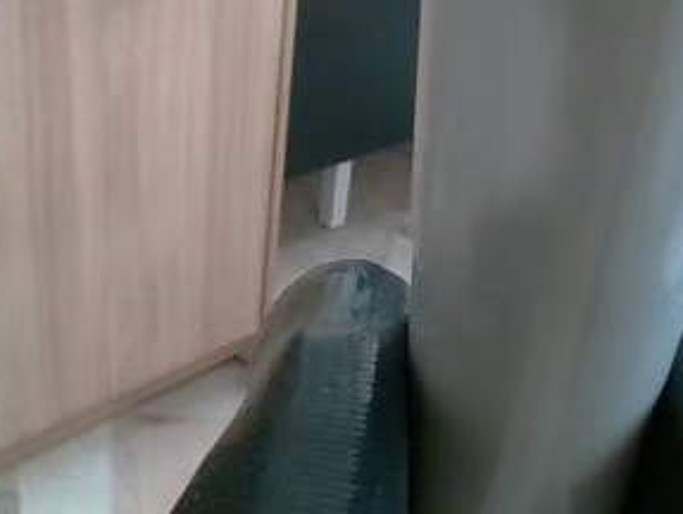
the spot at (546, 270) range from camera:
6.5 cm
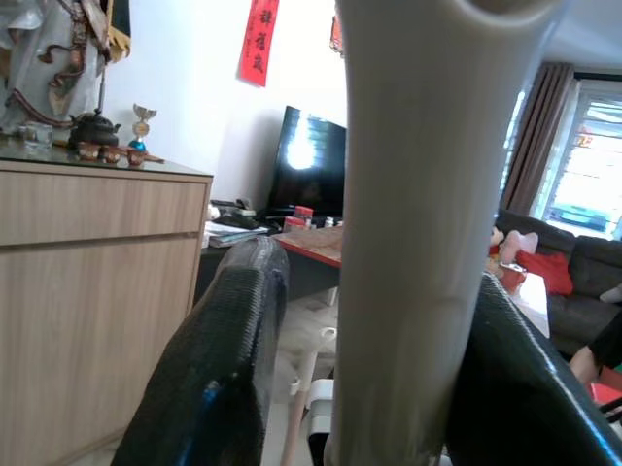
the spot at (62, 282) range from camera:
91.5 cm
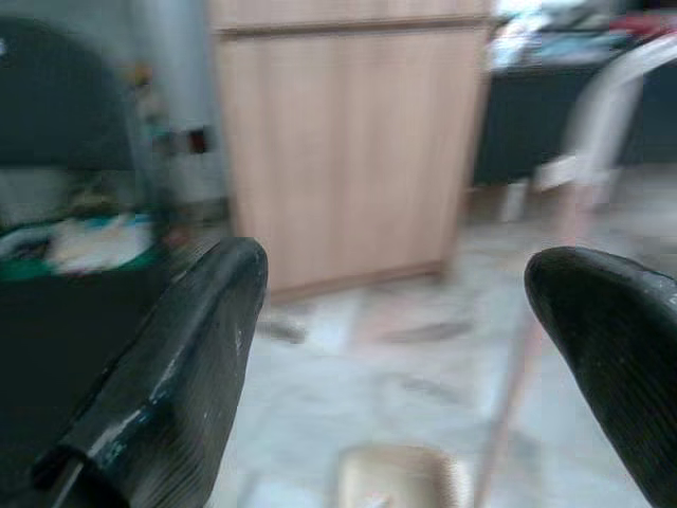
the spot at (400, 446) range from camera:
82.1 cm
